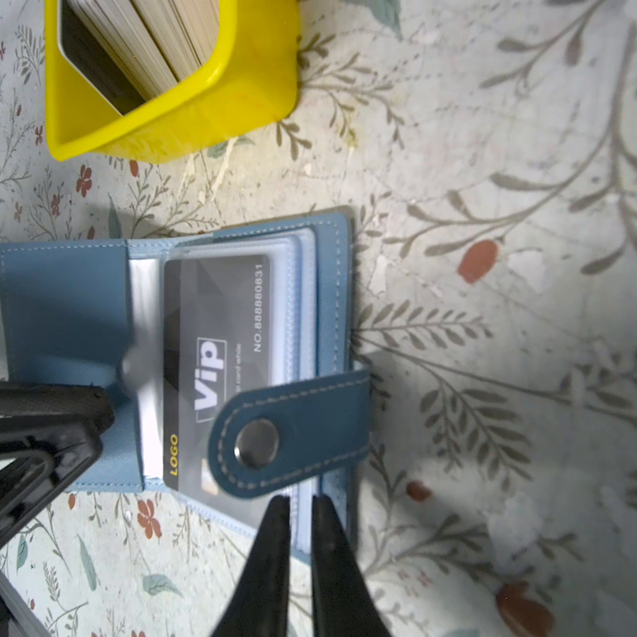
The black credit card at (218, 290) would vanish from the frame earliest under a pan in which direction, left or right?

Right.

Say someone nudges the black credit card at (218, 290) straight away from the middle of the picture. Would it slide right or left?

Left.

